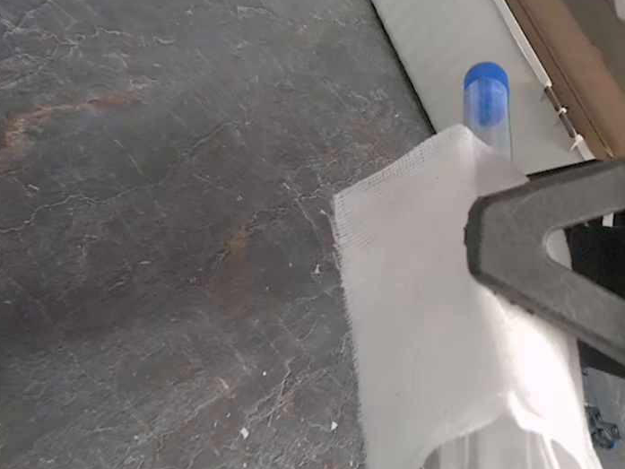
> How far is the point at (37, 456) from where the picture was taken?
It's about 264 millimetres away.
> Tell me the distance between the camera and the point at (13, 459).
It's roughly 260 millimetres from the lens.
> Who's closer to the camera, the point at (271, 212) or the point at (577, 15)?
The point at (271, 212) is nearer the lens.
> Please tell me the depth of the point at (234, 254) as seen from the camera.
365 millimetres or so.
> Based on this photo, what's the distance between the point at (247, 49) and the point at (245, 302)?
202 millimetres
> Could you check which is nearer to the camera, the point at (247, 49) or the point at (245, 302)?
That's the point at (245, 302).
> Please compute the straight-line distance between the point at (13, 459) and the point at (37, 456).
Around 8 millimetres, point to point.
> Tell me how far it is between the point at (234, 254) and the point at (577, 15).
I get 341 millimetres.
